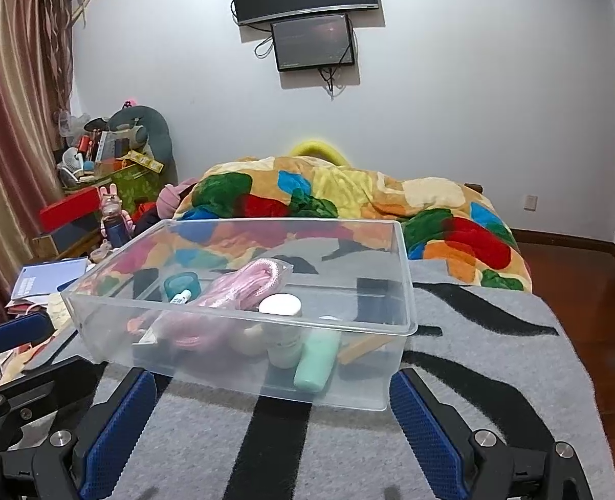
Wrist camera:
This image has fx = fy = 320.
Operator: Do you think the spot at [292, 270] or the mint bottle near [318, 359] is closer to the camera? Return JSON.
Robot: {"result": "mint bottle near [318, 359]"}
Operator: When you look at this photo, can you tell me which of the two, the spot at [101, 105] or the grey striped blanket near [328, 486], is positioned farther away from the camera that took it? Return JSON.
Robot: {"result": "spot at [101, 105]"}
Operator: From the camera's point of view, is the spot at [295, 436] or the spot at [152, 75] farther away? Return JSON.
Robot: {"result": "spot at [152, 75]"}
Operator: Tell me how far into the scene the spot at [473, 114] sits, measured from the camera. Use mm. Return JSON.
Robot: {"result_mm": 1436}
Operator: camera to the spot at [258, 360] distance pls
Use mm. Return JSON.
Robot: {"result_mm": 180}
